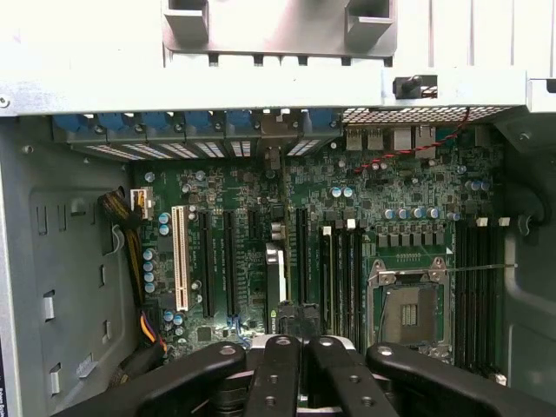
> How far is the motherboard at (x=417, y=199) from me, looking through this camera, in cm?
30.1
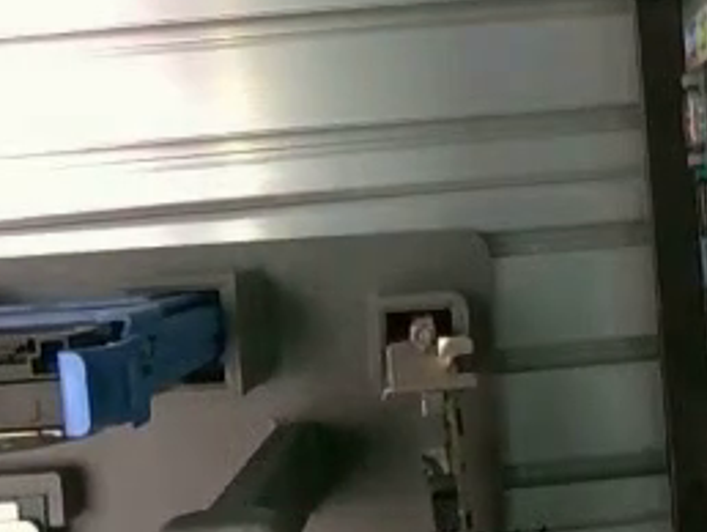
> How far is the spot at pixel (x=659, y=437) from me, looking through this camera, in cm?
36.3
